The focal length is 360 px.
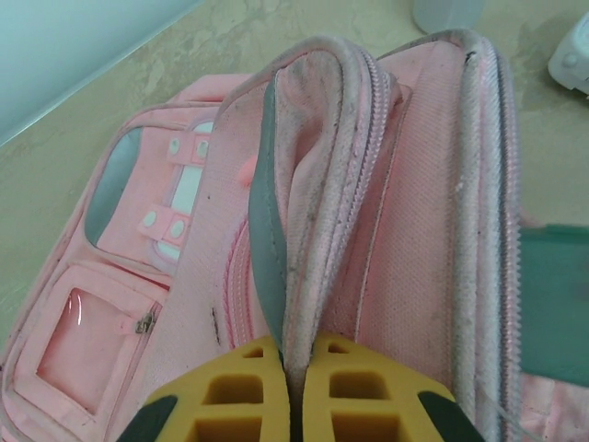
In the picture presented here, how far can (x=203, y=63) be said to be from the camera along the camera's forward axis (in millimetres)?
443

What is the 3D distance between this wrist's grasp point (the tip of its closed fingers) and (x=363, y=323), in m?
0.019

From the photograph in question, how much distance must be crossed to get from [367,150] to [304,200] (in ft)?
0.062

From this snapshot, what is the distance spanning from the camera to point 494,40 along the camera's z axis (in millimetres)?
415

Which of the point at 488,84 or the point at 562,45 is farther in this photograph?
the point at 562,45

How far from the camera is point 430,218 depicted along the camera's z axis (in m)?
0.087

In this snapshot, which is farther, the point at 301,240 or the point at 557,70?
the point at 557,70

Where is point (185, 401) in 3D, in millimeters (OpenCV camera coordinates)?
(-18, 31, 61)

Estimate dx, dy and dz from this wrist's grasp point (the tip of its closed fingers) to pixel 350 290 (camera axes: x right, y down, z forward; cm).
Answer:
(1.4, -1.6, 0.5)

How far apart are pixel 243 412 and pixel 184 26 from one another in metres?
0.513

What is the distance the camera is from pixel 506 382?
0.076m

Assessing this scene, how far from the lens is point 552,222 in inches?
13.58

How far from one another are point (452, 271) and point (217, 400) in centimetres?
5.7

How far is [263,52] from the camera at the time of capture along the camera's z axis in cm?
44.1

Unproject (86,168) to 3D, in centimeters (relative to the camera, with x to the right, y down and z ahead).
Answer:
(-23.6, -6.1, 41.2)

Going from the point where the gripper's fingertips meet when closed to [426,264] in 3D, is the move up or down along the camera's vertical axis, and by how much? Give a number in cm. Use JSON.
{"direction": "up", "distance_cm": 2.4}

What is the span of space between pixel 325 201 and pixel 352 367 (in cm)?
3.5

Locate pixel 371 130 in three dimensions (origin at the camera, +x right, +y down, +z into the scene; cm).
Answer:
(1.8, -2.1, 8.2)

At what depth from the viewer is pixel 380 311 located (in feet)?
0.300

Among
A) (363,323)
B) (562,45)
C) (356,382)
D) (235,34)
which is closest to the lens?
(356,382)

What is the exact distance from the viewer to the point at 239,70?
0.435m

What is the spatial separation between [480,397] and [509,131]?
0.196 feet

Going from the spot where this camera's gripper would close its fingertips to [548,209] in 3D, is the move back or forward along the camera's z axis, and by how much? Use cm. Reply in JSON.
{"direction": "forward", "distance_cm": 25.7}

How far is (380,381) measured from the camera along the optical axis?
6.7cm

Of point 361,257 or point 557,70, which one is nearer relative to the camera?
point 361,257

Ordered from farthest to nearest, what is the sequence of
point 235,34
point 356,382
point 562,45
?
point 235,34
point 562,45
point 356,382

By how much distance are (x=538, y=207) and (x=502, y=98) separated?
0.329 meters
